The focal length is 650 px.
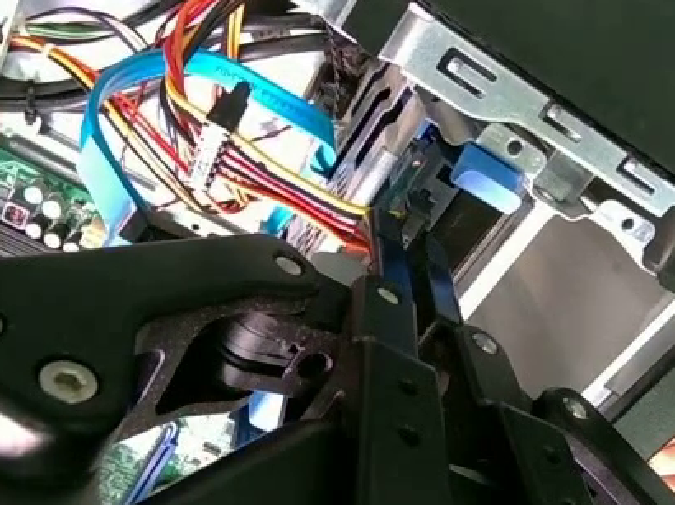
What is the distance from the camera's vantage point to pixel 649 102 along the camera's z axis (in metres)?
0.134

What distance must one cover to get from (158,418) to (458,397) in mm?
50

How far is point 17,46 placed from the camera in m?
0.245

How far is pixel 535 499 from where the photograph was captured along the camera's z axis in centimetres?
8.1

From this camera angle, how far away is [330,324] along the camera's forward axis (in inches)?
4.48

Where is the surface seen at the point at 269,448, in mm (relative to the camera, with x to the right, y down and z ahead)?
(-8, 24, 80)

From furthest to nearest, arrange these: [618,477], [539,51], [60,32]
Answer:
[60,32] > [539,51] > [618,477]

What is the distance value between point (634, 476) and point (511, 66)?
82 millimetres

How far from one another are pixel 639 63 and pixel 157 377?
10.9 centimetres

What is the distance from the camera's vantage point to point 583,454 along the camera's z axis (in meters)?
0.109

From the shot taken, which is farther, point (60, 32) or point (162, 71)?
point (60, 32)

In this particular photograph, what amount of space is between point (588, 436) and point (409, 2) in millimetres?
88

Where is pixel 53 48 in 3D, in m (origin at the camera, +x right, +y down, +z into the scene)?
(-0.100, -0.072, 0.238)

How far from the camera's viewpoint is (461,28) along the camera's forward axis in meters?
0.131

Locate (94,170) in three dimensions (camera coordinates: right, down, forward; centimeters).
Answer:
(-4.6, -1.5, 12.5)

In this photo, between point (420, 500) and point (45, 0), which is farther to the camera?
point (45, 0)

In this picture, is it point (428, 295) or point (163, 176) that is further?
point (163, 176)

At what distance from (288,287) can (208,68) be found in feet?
0.333

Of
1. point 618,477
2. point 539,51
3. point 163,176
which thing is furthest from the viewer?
point 163,176

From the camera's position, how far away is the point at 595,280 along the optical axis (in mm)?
228

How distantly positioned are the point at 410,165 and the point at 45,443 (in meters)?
0.119

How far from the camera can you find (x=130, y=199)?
0.117 m

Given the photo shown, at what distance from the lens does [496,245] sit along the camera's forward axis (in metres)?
0.171
